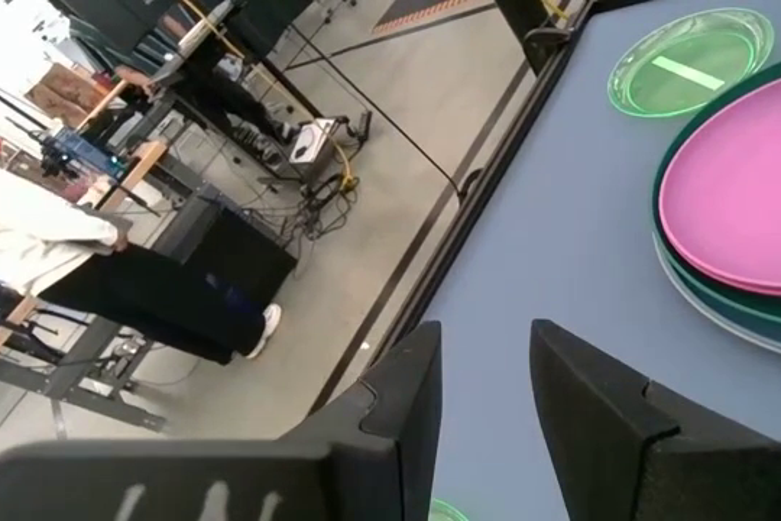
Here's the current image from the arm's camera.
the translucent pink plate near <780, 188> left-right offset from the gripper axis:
23.4cm to the right
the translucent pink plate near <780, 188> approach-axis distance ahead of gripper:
23.7cm
